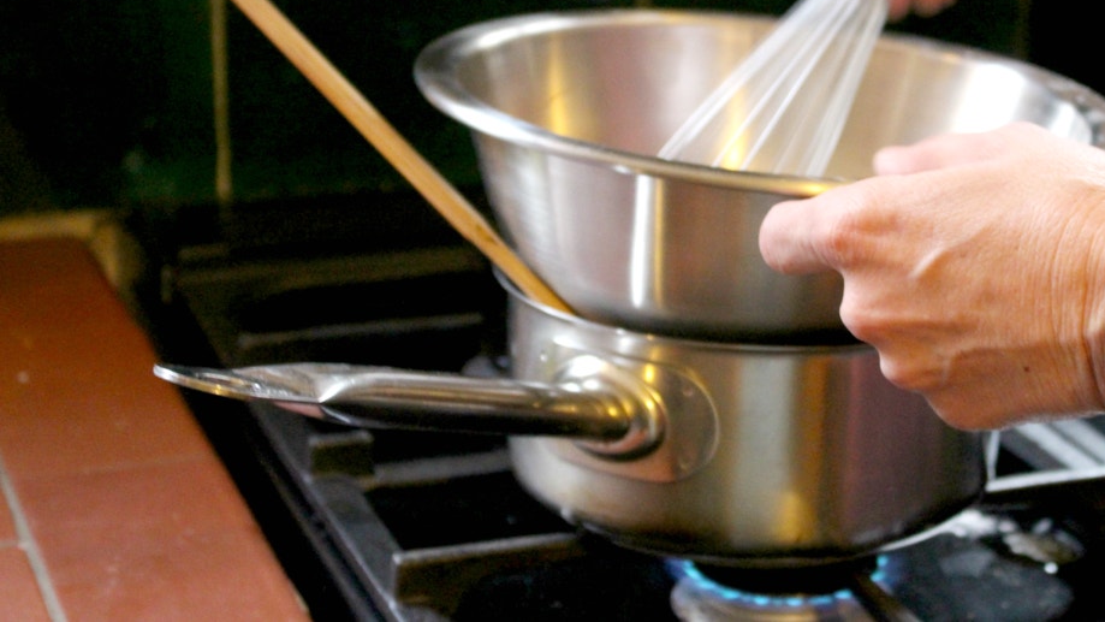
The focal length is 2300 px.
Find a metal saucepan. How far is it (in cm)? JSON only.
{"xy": [676, 434], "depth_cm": 80.8}
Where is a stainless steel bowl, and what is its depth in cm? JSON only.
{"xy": [676, 212], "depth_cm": 77.2}
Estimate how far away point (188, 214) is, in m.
1.082
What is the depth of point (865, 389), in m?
0.809
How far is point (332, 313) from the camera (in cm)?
103.4
